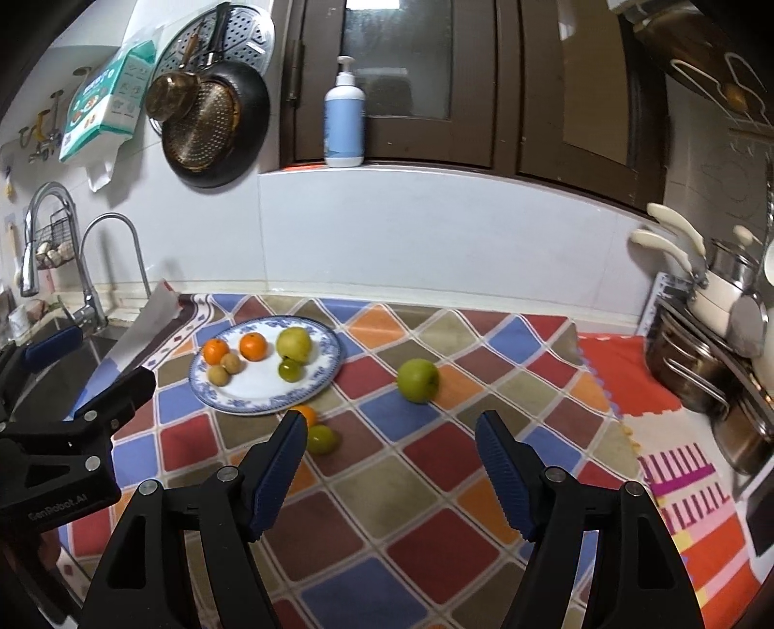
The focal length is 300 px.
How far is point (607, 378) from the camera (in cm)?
37.8
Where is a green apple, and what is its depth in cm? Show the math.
Location: (419, 380)
Opposite edges: (415, 403), (420, 358)
Size in pixels = √((420 − 415)² + (403 − 358)²) = 45 px
Physical size ≈ 4.9 cm
Distance = focal length × physical size / size in pixels = 300 × 4.9 / 45 = 32.7 cm
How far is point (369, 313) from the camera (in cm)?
45.7
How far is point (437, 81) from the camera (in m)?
0.358
